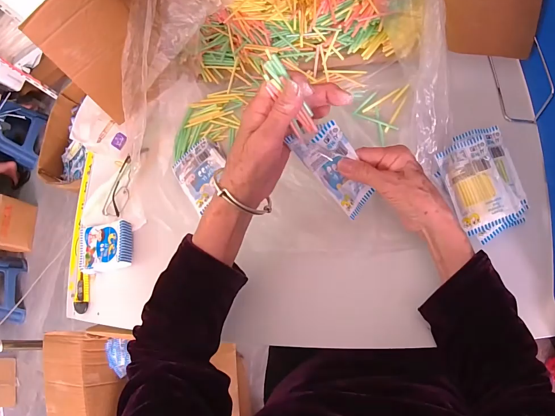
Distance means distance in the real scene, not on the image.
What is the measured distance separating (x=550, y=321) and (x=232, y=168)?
1.332ft

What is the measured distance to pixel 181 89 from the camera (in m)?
0.519

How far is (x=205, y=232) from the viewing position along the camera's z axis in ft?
1.082

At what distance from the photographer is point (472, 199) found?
1.144ft

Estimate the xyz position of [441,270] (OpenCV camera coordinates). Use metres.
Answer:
(0.167, 0.062, 0.325)

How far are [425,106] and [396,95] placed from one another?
0.072m

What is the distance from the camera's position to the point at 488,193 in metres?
0.339

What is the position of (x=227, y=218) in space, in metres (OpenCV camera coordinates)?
(-0.047, 0.010, 0.326)

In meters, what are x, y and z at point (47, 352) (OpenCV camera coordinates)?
(-0.552, 0.335, 0.648)

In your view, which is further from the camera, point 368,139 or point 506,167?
point 368,139

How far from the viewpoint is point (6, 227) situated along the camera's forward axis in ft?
4.581

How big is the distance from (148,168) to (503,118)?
52.8cm

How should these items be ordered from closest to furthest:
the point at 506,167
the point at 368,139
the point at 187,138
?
the point at 506,167
the point at 368,139
the point at 187,138

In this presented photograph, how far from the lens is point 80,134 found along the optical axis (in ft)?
1.617

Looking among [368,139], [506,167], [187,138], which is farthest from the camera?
[187,138]

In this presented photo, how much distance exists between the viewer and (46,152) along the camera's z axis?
1064mm

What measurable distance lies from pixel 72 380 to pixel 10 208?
1.301 meters

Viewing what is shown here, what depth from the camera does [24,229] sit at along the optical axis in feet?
5.048

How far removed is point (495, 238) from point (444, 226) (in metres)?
0.099

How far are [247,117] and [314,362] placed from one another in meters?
0.339

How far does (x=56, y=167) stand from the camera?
112.4 centimetres
